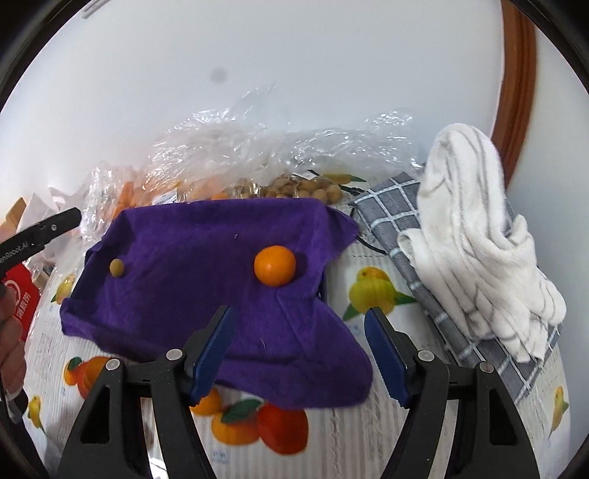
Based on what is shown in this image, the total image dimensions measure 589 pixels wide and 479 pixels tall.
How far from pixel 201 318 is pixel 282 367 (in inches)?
4.23

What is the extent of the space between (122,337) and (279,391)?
158 millimetres

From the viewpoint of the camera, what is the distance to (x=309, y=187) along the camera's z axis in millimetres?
313

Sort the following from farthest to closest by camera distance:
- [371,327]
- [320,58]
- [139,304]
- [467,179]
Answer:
[320,58] > [139,304] > [467,179] > [371,327]

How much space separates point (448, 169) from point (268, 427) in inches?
13.43

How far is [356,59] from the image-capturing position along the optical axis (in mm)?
250

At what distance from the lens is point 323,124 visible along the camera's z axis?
296 mm

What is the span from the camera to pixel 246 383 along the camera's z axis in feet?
0.51

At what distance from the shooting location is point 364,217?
27.1cm

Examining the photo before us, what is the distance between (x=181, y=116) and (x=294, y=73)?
0.664ft

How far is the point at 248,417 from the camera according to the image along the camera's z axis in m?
0.15

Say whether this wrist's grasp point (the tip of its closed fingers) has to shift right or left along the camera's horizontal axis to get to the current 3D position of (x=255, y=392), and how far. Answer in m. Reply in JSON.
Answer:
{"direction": "left", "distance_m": 0.037}

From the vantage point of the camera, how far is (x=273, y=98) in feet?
0.81

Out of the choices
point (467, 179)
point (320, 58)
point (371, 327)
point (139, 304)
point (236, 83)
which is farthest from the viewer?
point (236, 83)

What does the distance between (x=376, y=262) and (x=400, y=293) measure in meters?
0.05

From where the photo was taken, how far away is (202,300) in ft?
0.73

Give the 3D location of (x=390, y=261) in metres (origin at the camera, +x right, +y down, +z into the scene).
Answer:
(0.109, 0.013, 0.257)

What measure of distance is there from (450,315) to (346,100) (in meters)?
0.33

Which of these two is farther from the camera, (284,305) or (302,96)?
(302,96)

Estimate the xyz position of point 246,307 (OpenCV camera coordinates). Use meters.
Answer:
(-0.052, 0.056, 0.217)

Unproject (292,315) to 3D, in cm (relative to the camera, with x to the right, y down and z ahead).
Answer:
(-0.6, 6.0, 20.7)

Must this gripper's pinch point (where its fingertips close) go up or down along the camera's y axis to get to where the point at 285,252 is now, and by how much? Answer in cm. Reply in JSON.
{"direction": "up", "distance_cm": 3.5}

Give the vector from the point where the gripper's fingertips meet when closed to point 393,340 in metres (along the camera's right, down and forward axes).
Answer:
(0.035, -0.003, -0.054)

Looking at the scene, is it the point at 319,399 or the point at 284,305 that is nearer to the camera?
the point at 319,399

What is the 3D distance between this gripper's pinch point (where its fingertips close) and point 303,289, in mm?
90

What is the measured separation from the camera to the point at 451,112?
0.960 ft

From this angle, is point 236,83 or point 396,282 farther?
point 236,83
